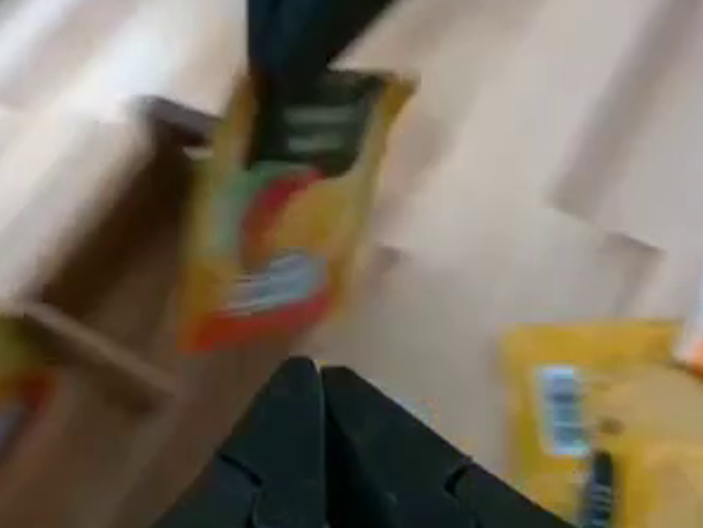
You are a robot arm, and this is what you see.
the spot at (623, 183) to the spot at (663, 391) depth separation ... 2 inches
